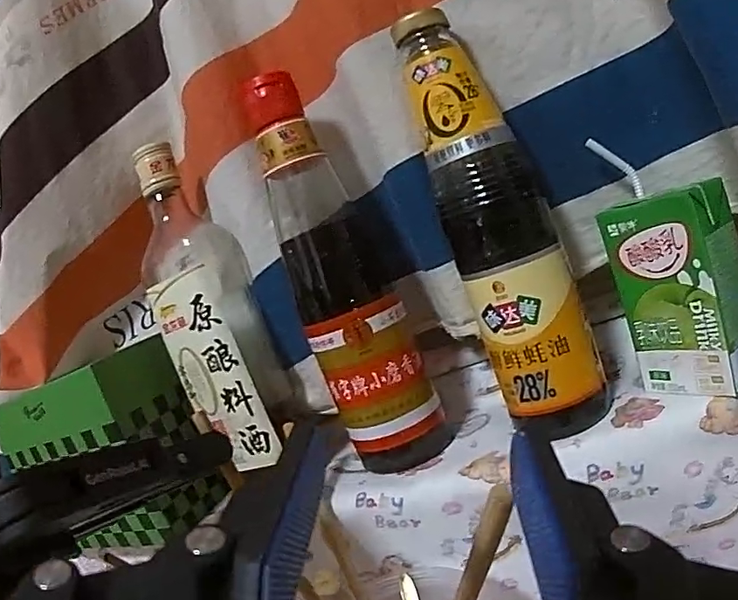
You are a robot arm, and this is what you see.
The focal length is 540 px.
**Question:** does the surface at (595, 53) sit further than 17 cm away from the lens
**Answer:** Yes

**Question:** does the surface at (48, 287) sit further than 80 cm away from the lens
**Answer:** No

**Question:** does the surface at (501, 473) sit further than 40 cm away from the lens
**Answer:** No

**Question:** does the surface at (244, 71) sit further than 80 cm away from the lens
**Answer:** No

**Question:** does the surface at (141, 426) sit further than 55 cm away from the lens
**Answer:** No

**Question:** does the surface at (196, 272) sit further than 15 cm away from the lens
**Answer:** Yes

